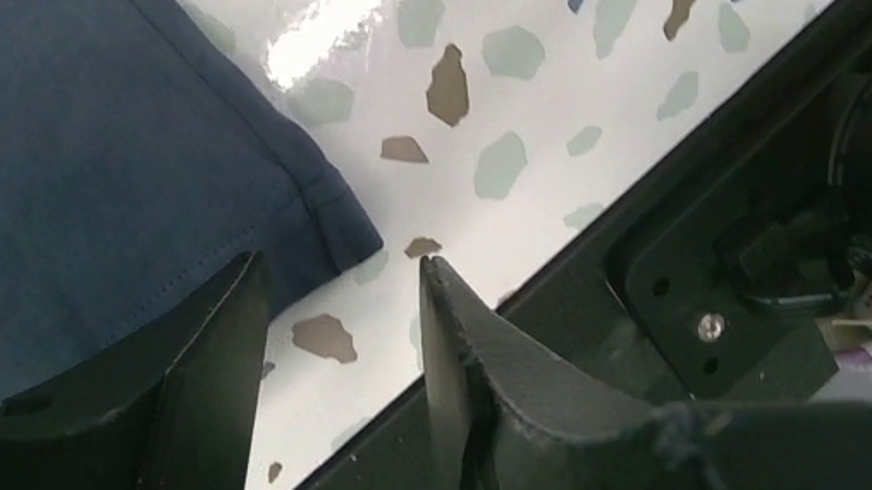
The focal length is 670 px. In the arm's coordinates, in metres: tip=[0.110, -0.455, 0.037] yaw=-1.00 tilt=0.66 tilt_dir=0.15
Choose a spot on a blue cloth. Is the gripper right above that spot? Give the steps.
Blue cloth: at (45, 157)
Spot straight below the gripper: (319, 235)
Gap right in the picture ~ -0.060 m
Gap up in the picture ~ 0.024 m
Picture right, in the arm's axes = (cos(yaw), sin(yaw)) = (cos(-1.00), sin(-1.00)) = (0.540, -0.841)
Picture up, in the arm's axes = (-sin(yaw), cos(yaw)) = (0.841, 0.540)
Move = gap right * picture right + gap up * picture up = -0.060 * (0.540, -0.841) + 0.024 * (0.841, 0.540) = (-0.012, 0.063) m
Target = tip + move = (0.110, -0.455) + (-0.012, 0.063) = (0.098, -0.392) m
Length of the move = sqrt((-0.012)**2 + 0.063**2) = 0.064 m
Lined up (within 0.02 m)? 0.064 >= 0.02, so no
